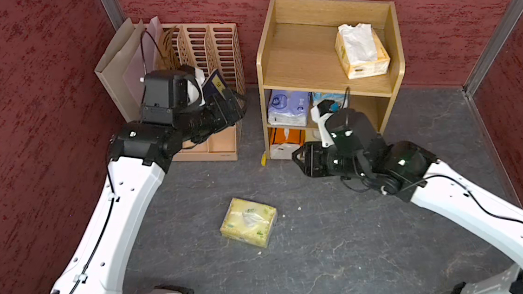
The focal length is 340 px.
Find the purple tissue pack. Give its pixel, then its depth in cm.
(285, 107), 86.9 cm
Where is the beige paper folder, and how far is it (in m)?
(125, 48), 0.899 m
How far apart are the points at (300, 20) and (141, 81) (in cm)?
53.7
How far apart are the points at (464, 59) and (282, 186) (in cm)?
77.9
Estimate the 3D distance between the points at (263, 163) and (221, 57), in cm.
38.5
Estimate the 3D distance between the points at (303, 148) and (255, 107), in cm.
24.4
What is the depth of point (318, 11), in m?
0.911
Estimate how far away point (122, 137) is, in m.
0.484
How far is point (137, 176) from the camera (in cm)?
45.7
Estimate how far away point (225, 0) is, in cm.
100.3
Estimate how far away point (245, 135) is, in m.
1.099
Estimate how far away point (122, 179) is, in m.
0.455
